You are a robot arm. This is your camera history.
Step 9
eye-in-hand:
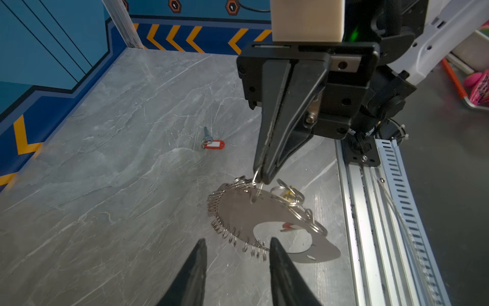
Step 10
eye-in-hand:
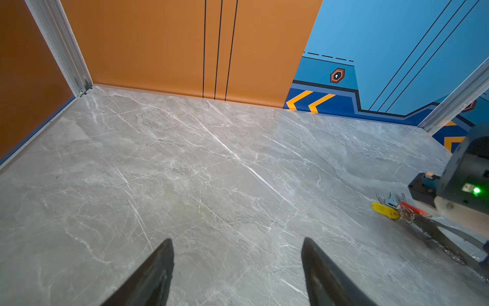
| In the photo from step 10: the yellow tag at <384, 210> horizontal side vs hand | right |
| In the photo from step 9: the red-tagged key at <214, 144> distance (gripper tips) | 325 millimeters |
